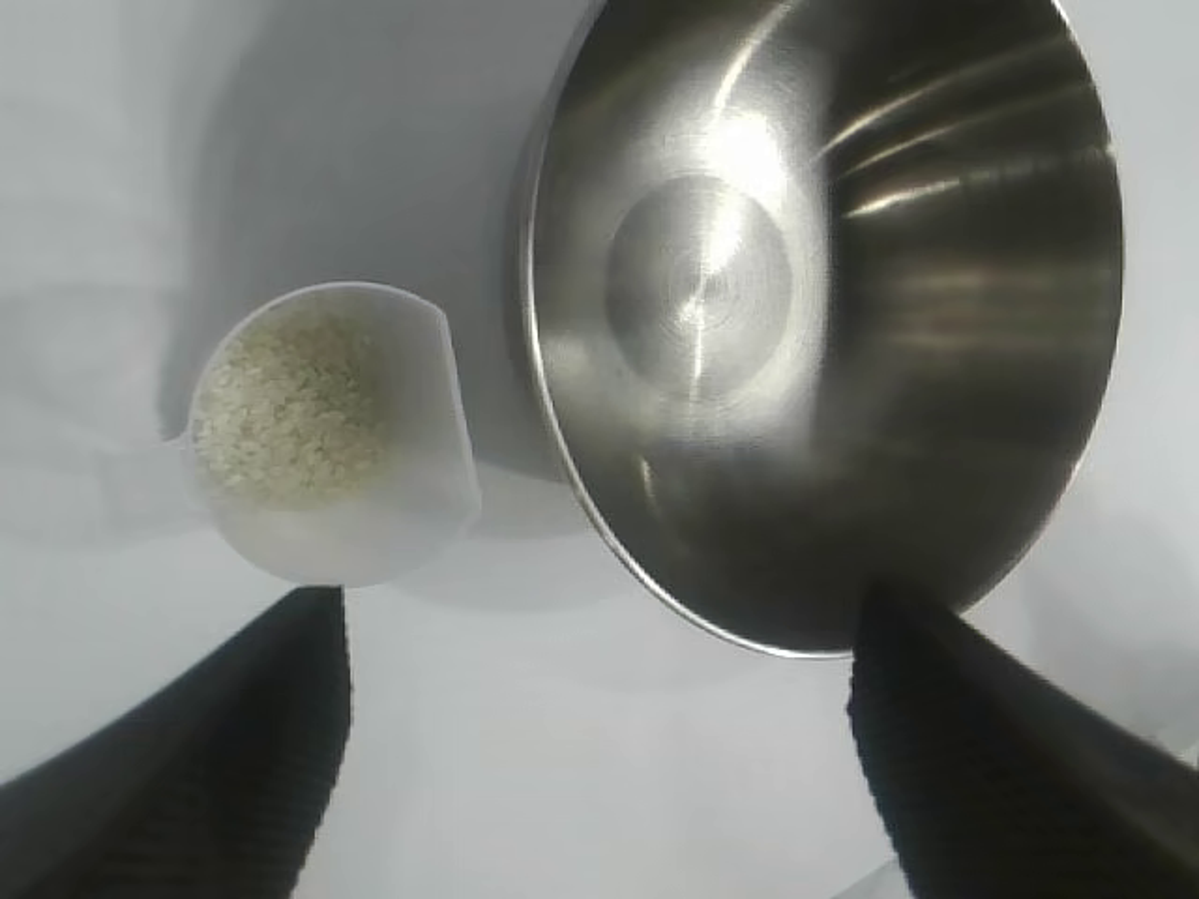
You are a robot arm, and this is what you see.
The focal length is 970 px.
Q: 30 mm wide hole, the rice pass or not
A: No
